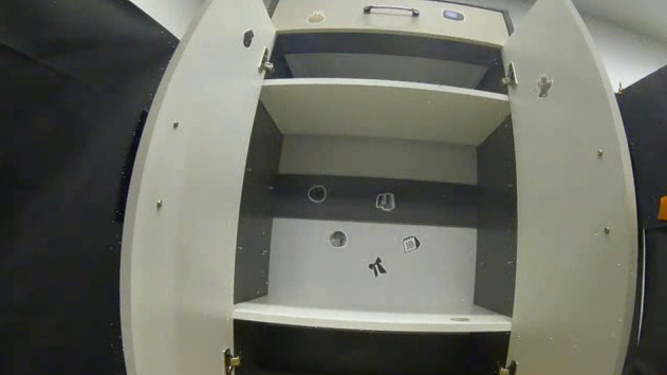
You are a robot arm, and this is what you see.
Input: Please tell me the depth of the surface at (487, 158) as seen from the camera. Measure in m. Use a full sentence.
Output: From the lens, the surface at (487, 158) is about 0.690 m away.
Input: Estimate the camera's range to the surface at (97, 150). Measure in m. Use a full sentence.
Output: The surface at (97, 150) sits 0.873 m from the camera.
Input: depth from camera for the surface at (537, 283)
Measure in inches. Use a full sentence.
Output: The surface at (537, 283) has a depth from the camera of 15.1 in.
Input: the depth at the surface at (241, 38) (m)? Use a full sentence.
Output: The surface at (241, 38) appears at a camera distance of 0.456 m.
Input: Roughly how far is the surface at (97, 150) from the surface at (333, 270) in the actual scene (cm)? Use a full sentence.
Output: The estimated distance from the surface at (333, 270) to the surface at (97, 150) is 83.6 cm.
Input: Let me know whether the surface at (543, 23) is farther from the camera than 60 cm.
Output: no
